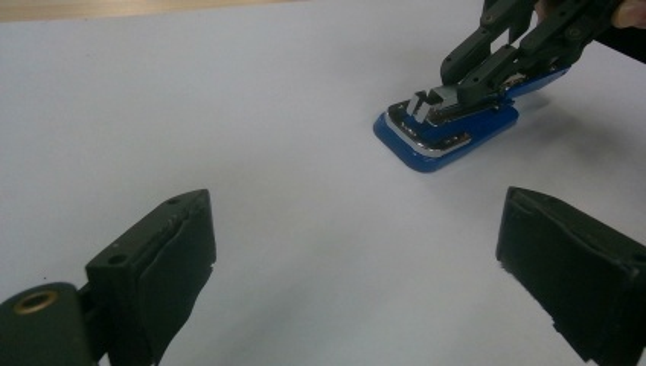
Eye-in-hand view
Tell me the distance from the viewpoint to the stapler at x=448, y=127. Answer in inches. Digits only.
9.3
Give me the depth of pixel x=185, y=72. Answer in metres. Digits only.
0.250
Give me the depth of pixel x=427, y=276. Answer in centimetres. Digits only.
17.4
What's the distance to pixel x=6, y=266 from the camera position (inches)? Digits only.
5.5
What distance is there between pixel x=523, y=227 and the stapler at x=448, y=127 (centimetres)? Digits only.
16.8
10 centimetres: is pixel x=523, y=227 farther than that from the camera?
Nope.
